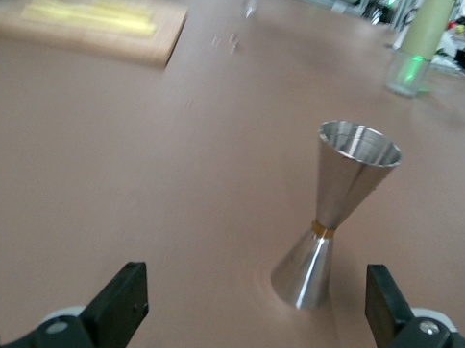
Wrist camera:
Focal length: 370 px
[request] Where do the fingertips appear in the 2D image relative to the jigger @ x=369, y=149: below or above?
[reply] Below.
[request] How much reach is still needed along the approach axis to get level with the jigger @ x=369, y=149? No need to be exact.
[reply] 6 centimeters.
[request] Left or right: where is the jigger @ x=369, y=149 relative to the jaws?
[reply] Right.
